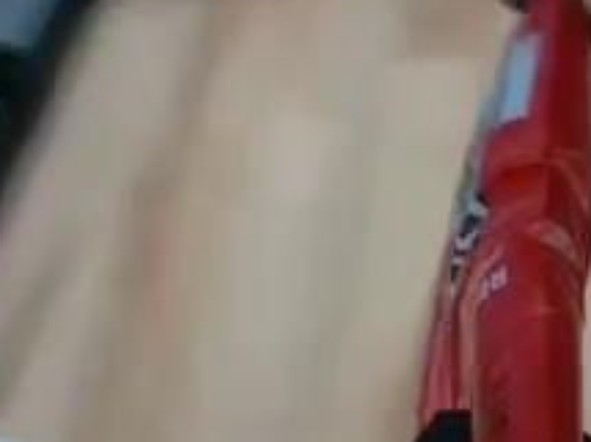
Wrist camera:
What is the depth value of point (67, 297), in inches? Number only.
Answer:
15.5
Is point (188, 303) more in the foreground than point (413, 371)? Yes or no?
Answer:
No.
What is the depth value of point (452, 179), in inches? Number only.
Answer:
15.1
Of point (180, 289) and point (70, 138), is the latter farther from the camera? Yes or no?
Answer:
Yes.
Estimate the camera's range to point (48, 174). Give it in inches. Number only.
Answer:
18.2
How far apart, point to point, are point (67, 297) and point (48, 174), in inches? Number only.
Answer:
3.5
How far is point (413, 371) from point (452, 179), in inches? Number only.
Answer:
3.9
